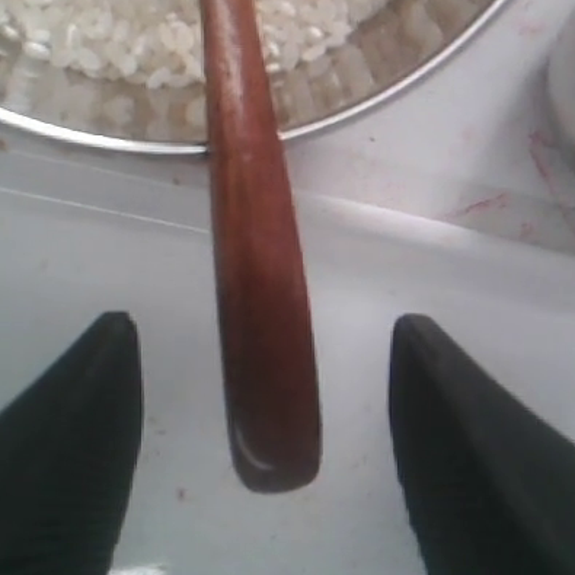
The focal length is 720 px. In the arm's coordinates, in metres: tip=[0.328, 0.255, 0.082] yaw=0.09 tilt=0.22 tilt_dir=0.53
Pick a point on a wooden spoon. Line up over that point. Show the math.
Wooden spoon: pixel (270, 364)
Going straight down, the gripper lands at: (262, 396)
Offset right in the picture ≈ -0.001 m
Offset up in the picture ≈ 0.010 m
Picture right, in the arm's axes = (cos(yaw), sin(yaw)) = (cos(0.09), sin(0.09)) = (0.996, 0.090)
Picture up, in the arm's axes = (-sin(yaw), cos(yaw)) = (-0.090, 0.996)
Move = offset right * picture right + offset up * picture up = -0.001 * (0.996, 0.090) + 0.010 * (-0.090, 0.996) = (-0.002, 0.010) m
New position = tip + move = (0.328, 0.255) + (-0.002, 0.010) = (0.326, 0.265) m
Distance to move = sqrt((-0.002)^2 + 0.010^2) = 0.010 m
Lined up already (within 0.02 m)? 0.010 < 0.02, so yes
